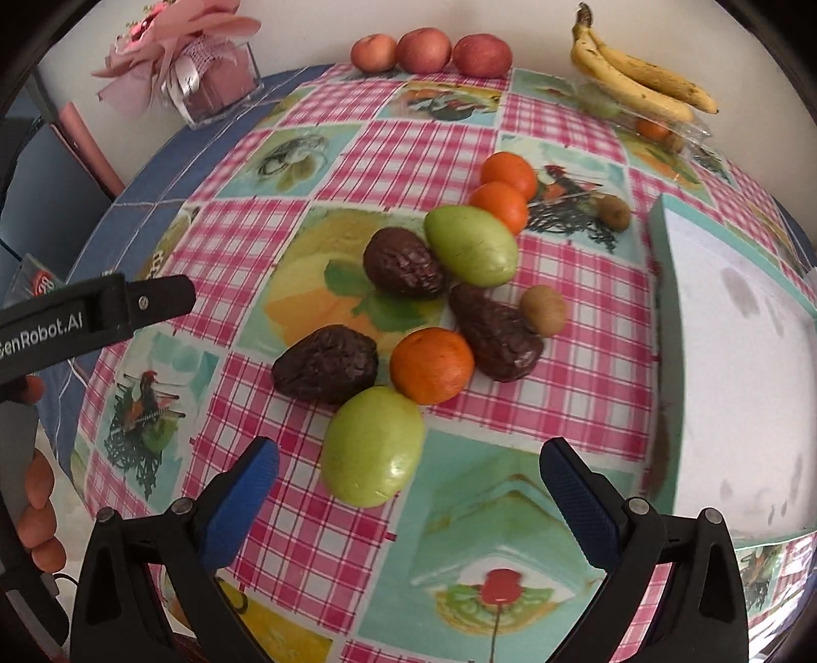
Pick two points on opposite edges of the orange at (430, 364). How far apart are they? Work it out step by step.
Actual size ≈ 3.2 cm
Edges: (414, 332), (448, 399)
Size in pixels = √((448 − 414)² + (399 − 332)²) = 75 px
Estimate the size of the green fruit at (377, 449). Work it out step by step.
Actual size ≈ 3.9 cm
Edges: (328, 425), (416, 469)
Size in pixels = √((416 − 328)² + (469 − 425)²) = 98 px
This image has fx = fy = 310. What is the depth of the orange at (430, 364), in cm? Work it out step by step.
Distance from the camera = focal length × actual size / size in pixels = 310 × 3.2 / 75 = 13.2 cm
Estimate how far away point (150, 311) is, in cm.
9.2
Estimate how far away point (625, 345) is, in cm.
14.9
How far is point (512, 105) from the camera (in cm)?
24.3
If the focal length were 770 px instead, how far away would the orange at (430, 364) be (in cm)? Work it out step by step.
Distance from the camera = focal length × actual size / size in pixels = 770 × 3.2 / 75 = 32.9 cm
